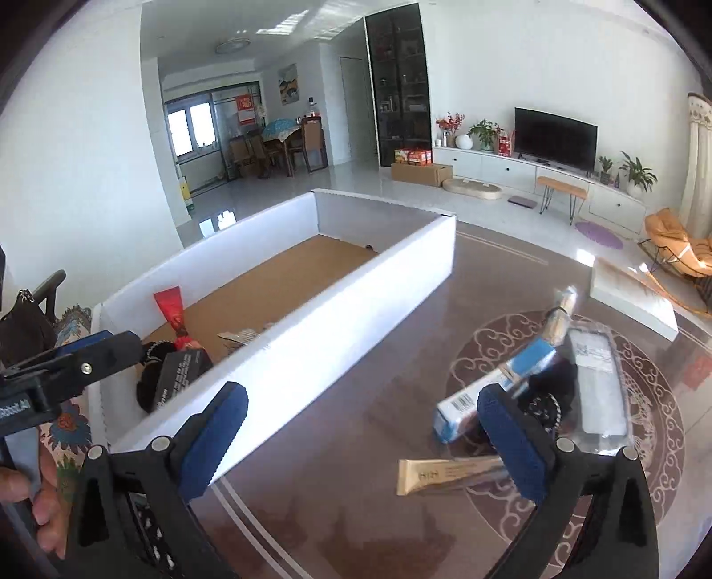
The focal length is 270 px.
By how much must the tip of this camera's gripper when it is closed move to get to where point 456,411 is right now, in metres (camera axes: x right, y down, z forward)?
(0.073, 0.045, 0.062)

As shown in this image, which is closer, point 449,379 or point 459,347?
point 449,379

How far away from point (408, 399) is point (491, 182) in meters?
2.90

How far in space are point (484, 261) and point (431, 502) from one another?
38.5cm

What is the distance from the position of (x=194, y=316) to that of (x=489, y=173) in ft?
9.60

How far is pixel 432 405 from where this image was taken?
24.3 cm

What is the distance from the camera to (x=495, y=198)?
7.481 ft

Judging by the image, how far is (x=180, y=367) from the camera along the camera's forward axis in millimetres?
255

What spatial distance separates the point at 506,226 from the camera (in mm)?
1804

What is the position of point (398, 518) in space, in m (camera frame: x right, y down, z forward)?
(0.029, 0.163, 0.163)

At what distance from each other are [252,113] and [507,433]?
640.6 centimetres

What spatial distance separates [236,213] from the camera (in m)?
2.83

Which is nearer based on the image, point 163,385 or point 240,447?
point 240,447

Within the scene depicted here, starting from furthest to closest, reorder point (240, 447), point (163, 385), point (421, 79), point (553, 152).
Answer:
1. point (421, 79)
2. point (553, 152)
3. point (163, 385)
4. point (240, 447)

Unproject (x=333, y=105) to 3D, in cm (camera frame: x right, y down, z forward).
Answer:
(-45.1, -333.0, 365.5)

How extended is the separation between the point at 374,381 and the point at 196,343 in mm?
247

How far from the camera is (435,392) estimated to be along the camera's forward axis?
0.25 metres

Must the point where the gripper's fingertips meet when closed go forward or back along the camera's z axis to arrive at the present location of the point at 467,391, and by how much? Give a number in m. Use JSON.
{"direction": "forward", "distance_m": 0.074}

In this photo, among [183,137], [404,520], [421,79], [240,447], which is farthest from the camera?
[183,137]

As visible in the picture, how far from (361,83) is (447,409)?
522.5cm

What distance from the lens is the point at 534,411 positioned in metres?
0.18

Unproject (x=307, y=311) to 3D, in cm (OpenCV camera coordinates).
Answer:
(-4.1, 0.4, 20.9)

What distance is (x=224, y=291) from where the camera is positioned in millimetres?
435

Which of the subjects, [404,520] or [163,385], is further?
[163,385]

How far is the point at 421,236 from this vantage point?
0.971 feet

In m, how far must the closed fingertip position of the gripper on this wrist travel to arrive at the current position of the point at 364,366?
0.16

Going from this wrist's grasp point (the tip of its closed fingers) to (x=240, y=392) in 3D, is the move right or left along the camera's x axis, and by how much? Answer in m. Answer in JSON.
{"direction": "left", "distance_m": 0.052}
